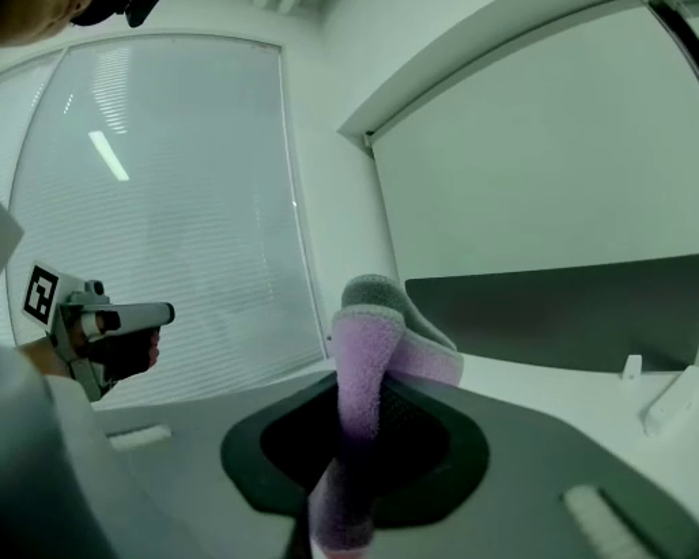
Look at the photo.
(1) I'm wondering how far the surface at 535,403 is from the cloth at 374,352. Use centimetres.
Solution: approx. 51.7 centimetres
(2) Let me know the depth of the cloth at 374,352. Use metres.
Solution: approx. 0.081 metres
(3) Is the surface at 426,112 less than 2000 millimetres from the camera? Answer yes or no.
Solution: yes
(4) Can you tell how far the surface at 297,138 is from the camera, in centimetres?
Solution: approx. 79.5 centimetres
